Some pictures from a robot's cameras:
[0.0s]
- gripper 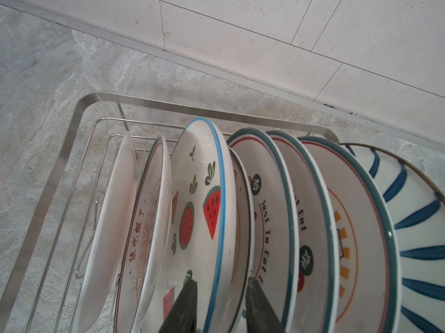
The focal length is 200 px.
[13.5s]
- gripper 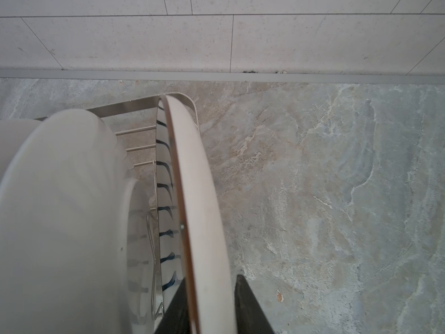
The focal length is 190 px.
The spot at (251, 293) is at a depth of 7.8 cm.
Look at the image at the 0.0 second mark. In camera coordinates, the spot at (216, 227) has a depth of 10.6 cm.
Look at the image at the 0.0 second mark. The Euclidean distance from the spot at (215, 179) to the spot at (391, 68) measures 40.7 cm.
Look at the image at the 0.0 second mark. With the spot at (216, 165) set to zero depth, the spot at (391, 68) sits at 23.5 cm.
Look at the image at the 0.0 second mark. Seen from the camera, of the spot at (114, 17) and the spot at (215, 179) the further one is the spot at (114, 17).
